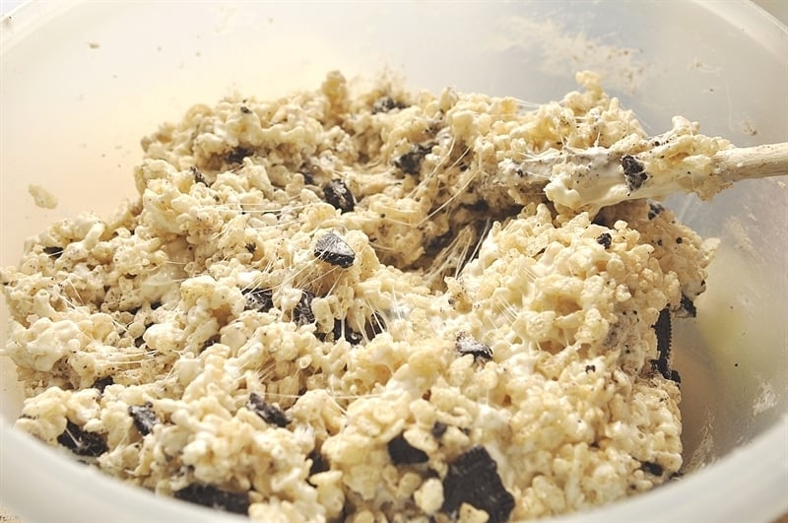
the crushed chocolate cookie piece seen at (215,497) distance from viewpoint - 371 millimetres.
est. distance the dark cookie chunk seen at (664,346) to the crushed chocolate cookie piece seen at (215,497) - 181 millimetres.
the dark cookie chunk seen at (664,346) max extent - 26 millimetres.
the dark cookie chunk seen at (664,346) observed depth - 450 millimetres.
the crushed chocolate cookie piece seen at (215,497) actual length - 23 millimetres.
